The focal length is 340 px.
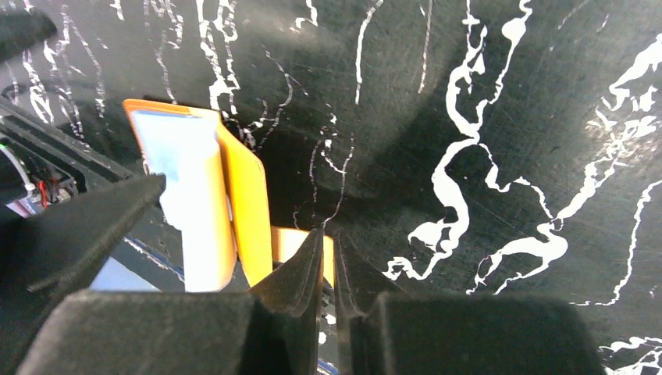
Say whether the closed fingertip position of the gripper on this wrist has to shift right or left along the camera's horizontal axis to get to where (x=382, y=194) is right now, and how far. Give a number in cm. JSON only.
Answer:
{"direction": "right", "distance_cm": 2.8}

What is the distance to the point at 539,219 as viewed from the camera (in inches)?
5.68

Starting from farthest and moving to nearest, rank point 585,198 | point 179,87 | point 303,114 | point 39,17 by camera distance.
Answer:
point 39,17 → point 179,87 → point 303,114 → point 585,198

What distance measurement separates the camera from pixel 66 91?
272mm

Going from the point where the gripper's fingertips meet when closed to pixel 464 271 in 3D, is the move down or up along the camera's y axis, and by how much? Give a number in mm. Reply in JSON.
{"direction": "down", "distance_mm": 23}

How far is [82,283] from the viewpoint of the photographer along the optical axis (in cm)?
15.9

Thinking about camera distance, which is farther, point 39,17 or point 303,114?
point 39,17

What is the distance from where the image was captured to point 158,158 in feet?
0.76

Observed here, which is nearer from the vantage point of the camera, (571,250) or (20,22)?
(571,250)

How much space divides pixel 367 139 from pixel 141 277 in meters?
0.34

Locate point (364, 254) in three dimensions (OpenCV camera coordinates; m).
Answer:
(0.011, 0.021, 0.110)

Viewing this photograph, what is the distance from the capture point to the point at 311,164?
188mm

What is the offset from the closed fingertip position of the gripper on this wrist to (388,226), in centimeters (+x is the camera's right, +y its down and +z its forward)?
(3.3, 0.0, 3.5)

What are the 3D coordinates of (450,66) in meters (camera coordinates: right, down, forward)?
(0.047, -0.049, 0.132)

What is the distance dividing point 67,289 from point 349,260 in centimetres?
13.4

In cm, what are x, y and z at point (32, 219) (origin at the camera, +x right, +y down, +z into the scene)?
(-15.5, 1.5, 17.3)

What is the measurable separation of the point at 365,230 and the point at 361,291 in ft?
0.36

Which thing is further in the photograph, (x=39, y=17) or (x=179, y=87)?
(x=39, y=17)

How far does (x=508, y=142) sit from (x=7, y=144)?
471 millimetres

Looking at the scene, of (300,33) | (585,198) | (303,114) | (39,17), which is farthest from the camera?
(39,17)

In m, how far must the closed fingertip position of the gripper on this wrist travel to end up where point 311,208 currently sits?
0.06

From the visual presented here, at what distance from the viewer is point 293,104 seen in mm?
175

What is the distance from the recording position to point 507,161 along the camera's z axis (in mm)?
139

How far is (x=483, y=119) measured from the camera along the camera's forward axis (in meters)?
0.14

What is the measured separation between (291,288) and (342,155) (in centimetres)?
9.9

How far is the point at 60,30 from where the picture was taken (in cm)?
23.7

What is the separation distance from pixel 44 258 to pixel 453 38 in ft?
0.67
